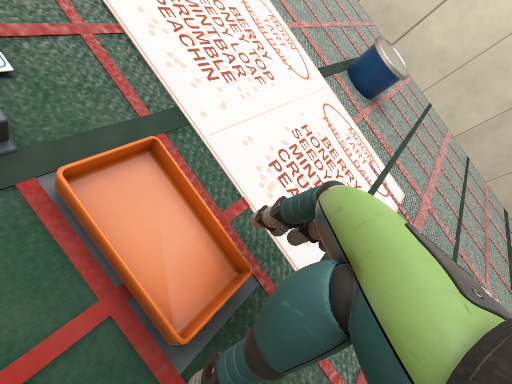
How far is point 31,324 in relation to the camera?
0.540 feet

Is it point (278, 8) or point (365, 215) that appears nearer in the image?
point (365, 215)

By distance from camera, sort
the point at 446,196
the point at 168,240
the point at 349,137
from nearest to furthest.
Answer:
the point at 168,240, the point at 349,137, the point at 446,196

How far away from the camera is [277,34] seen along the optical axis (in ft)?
1.62

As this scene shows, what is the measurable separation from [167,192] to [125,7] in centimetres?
21.7

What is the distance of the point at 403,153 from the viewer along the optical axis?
0.63m

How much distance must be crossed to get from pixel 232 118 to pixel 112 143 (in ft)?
0.47

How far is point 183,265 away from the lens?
223 millimetres

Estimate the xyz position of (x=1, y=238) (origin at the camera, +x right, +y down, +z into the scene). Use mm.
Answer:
(-153, 28, 172)

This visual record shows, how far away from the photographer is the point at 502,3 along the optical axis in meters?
1.25

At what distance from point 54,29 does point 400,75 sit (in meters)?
0.57

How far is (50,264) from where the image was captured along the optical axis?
0.18 m

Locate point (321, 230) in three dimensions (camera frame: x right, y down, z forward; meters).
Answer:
(0.027, 0.016, 0.119)

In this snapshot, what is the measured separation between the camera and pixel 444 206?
0.64 m

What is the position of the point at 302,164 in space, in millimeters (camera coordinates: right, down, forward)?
(62, -37, 382)

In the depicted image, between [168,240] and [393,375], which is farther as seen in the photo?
[168,240]

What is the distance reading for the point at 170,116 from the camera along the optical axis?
0.28 m

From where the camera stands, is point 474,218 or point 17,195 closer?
point 17,195

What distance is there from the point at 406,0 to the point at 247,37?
1.45 m

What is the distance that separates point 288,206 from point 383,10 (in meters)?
1.77

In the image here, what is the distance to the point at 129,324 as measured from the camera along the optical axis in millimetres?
191

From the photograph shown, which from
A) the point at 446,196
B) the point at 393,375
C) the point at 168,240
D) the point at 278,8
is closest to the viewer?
the point at 393,375

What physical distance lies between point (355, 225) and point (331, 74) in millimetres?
536
